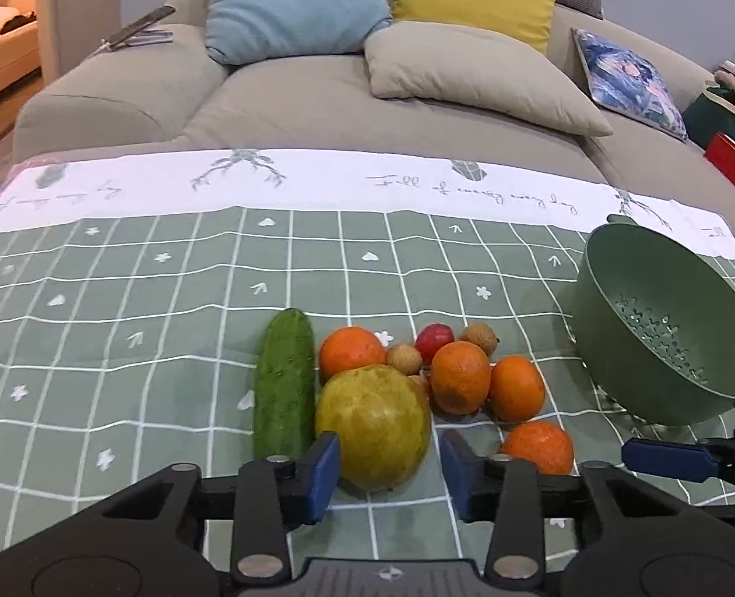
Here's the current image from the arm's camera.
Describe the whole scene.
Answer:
A gripper reaches toward a cluster of produce on a table, including a cucumber, a large yellow-green fruit, several orange fruits and some small round brown ones. A green basket with holes in it sits on the right. Behind the table is a beige-grey sofa with several cushions.
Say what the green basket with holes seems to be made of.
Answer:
It seems to be made of plastic.
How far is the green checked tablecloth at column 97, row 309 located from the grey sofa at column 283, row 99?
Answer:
49.7 cm
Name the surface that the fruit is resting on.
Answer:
The fruit is resting on a table covered with a green and white checked cloth.
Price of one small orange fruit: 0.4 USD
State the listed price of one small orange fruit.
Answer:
The listed price is 0.4 USD.
